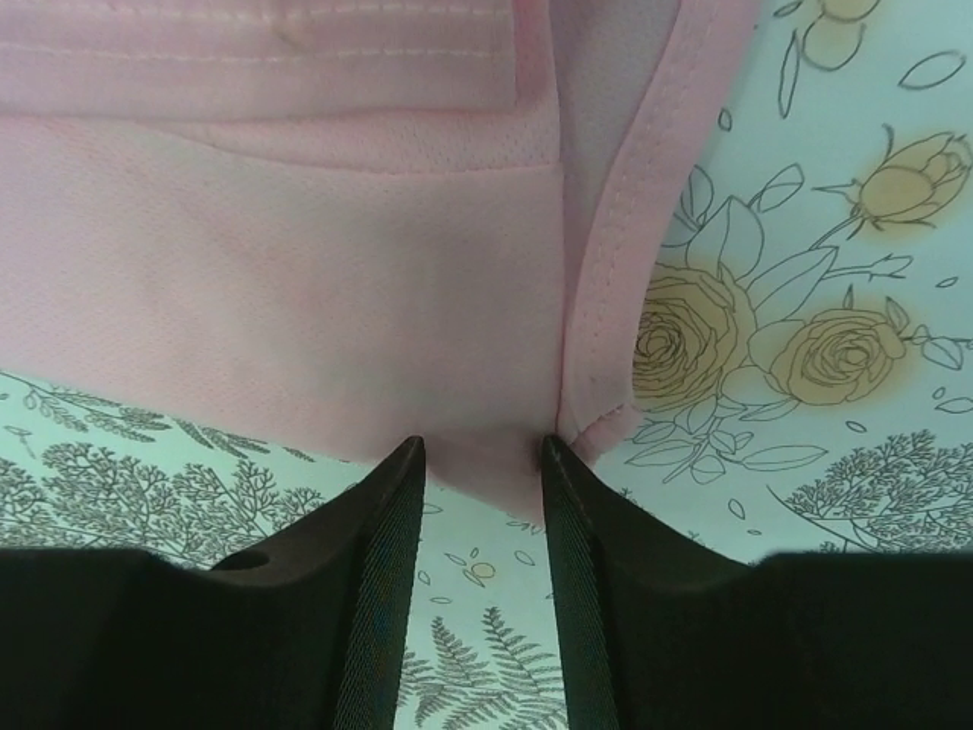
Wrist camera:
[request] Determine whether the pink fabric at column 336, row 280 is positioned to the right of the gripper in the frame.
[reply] nope
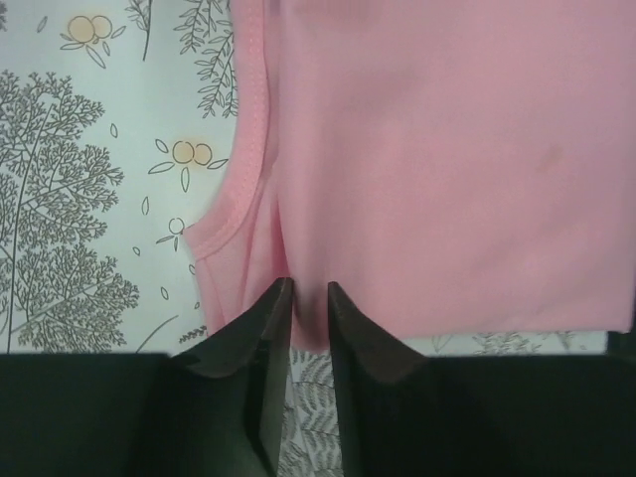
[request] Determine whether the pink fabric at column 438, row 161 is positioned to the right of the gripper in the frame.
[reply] yep
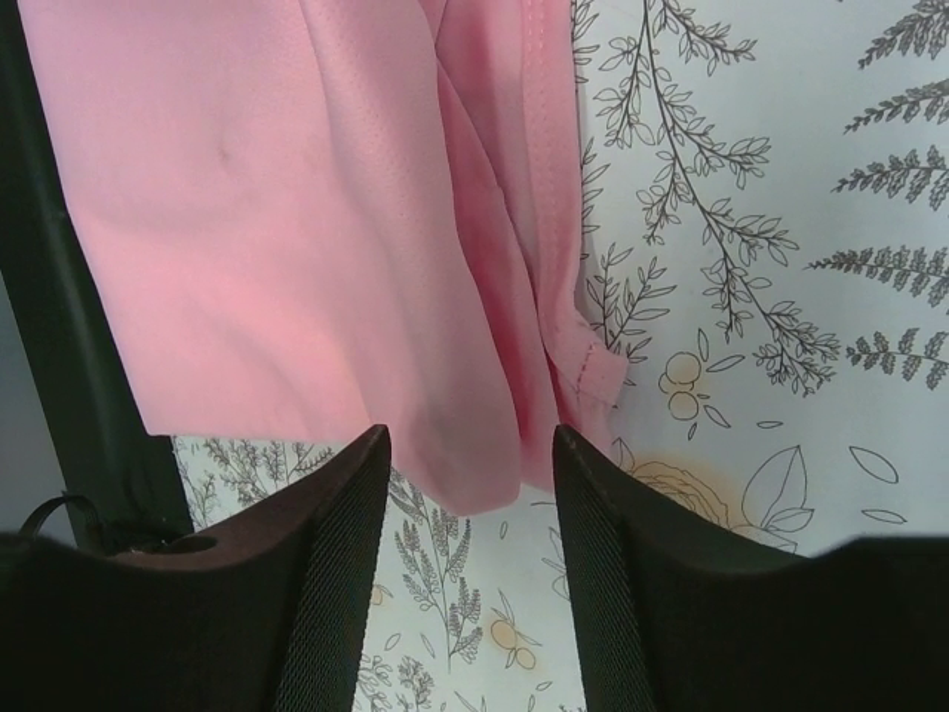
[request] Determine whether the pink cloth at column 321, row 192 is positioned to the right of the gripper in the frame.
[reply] nope
